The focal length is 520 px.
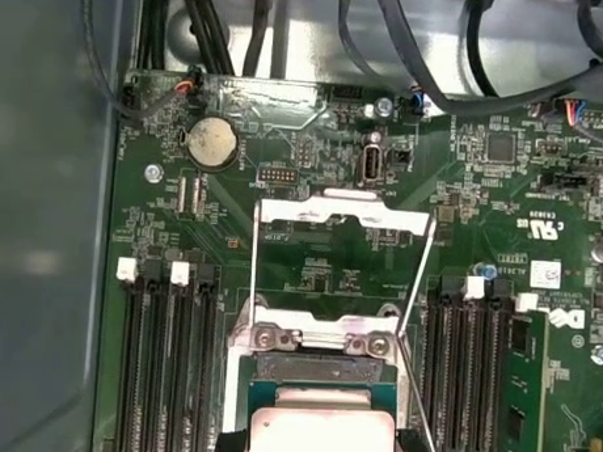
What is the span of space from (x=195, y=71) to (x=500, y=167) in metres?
0.13

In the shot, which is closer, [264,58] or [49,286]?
[49,286]

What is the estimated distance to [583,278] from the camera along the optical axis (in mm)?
224

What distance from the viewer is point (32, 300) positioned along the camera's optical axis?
15.3 cm

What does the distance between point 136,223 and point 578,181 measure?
184 millimetres

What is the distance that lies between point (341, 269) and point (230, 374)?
6.3 centimetres

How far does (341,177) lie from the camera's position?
221mm

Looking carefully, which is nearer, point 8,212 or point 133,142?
point 8,212

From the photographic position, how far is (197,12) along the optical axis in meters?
0.23

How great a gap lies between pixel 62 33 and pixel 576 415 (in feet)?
0.80

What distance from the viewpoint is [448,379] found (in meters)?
0.21

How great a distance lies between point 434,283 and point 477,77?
9.3 cm

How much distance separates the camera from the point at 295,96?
0.22m

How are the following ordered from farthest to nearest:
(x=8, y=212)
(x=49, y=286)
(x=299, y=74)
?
(x=299, y=74) > (x=49, y=286) > (x=8, y=212)

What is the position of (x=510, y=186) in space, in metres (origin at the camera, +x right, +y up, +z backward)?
(0.090, 0.017, -0.225)

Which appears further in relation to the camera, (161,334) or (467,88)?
(467,88)

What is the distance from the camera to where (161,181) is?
217mm

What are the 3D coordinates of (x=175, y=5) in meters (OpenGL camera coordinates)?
(-0.058, 0.101, -0.238)

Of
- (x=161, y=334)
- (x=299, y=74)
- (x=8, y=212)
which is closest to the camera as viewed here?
(x=8, y=212)

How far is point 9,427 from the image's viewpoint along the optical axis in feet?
0.47

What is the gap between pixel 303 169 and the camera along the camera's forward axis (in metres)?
0.22

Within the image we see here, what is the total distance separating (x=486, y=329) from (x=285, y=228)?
0.09m

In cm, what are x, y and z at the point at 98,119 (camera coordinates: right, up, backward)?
(-7.9, 4.1, -20.1)
